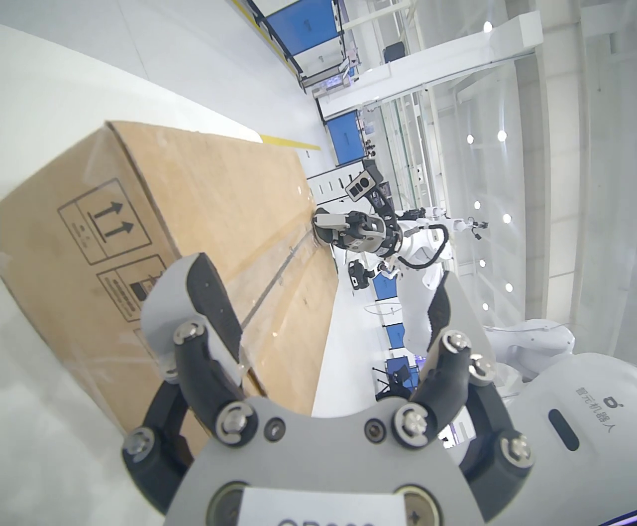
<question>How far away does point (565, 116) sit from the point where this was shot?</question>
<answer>~358.7 cm</answer>
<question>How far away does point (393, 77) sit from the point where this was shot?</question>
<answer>~465.8 cm</answer>
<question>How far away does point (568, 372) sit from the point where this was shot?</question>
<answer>~39.0 cm</answer>
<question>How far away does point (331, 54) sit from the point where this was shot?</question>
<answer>~414.7 cm</answer>
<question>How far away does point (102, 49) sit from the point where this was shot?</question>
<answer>~86.9 cm</answer>
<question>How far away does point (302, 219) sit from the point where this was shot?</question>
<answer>~31.6 cm</answer>
